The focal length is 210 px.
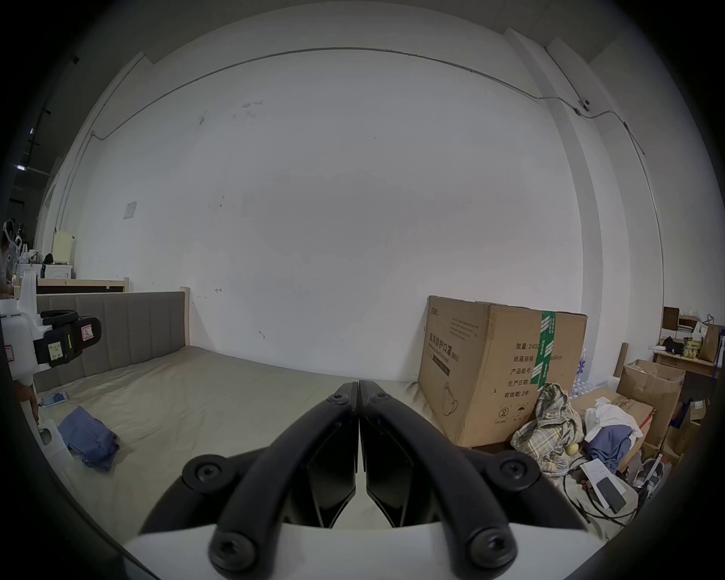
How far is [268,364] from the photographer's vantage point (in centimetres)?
114.2

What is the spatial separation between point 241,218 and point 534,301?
194.0 centimetres

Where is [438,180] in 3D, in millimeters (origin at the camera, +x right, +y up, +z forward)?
(447, 654, 1117)

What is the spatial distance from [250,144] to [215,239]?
71.0cm

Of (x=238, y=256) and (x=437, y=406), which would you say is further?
(x=238, y=256)

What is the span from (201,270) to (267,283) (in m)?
0.53

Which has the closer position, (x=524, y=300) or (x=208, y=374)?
(x=208, y=374)

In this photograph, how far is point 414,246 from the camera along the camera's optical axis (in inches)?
44.34

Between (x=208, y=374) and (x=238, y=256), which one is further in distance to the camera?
(x=238, y=256)

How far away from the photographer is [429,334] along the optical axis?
3.518 ft

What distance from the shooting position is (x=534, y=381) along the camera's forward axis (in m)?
0.54

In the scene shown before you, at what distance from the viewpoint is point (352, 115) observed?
3.693ft

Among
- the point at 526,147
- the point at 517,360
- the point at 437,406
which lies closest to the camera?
the point at 517,360

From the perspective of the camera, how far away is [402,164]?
44.16 inches

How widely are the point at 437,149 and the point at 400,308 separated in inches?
40.36

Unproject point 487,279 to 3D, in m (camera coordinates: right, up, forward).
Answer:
(0.723, 0.067, 1.114)

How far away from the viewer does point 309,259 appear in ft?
3.74

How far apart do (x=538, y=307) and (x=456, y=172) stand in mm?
1016

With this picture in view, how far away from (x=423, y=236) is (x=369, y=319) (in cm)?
53.5

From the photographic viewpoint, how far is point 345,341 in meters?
1.14

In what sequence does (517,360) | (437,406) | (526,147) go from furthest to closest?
(526,147)
(437,406)
(517,360)

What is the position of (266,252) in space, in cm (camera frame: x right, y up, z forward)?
(-55.5, 22.0, 114.5)

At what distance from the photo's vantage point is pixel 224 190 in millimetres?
1151
